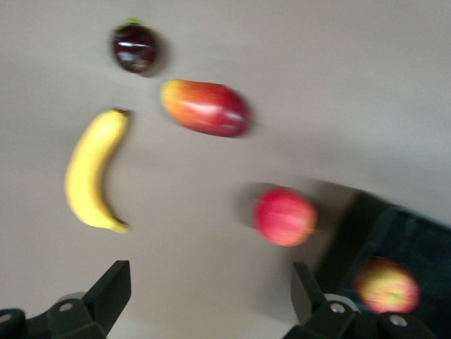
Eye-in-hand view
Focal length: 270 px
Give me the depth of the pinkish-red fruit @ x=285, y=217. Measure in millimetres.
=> That's 351mm.
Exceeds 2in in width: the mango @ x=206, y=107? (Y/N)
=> Y
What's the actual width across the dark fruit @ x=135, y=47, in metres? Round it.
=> 0.06m or so.
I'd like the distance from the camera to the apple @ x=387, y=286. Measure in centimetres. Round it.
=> It's 37cm away.
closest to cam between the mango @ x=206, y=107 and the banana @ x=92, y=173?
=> Should be the mango.
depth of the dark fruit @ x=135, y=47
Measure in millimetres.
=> The dark fruit @ x=135, y=47 sits about 335mm away.
